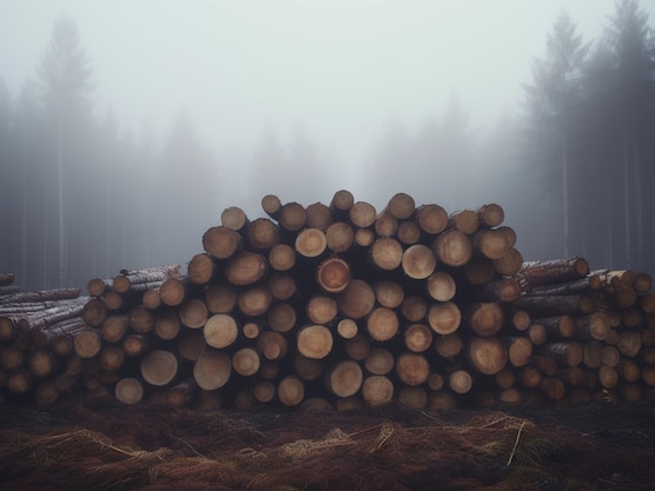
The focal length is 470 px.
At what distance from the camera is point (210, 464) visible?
311cm

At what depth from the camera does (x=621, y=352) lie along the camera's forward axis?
5.46 m

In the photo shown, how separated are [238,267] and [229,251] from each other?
203 mm

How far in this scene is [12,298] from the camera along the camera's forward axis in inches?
324

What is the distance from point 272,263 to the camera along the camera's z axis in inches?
201

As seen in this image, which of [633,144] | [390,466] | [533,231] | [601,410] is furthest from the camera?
[533,231]

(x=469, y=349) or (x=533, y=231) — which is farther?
(x=533, y=231)

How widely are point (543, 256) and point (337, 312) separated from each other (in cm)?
2717

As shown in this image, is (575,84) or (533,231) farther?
(533,231)

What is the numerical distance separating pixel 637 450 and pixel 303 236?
347cm

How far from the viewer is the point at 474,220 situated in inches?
197

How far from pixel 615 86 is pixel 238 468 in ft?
81.4

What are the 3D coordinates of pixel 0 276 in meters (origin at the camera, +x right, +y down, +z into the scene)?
(-6.16, 0.58, 8.86)

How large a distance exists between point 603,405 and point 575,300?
114cm

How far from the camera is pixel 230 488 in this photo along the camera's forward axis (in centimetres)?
278

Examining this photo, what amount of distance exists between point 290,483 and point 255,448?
1.14 m

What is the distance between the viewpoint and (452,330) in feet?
16.4

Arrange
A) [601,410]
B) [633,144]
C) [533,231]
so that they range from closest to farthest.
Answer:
[601,410] → [633,144] → [533,231]

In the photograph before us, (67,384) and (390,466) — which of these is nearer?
(390,466)

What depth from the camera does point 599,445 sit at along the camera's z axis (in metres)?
3.53

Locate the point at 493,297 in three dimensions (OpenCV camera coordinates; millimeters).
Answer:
(1853, 580, 5224)

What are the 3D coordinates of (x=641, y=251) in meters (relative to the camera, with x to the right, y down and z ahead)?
(13.86, 0.26, 20.55)

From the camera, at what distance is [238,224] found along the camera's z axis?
5.19m
